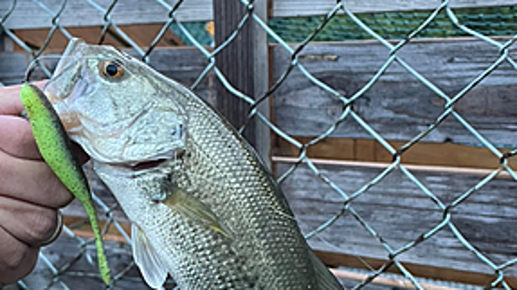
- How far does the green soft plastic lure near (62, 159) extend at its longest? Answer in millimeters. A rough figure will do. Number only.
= 95
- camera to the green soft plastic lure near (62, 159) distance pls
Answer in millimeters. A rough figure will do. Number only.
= 405
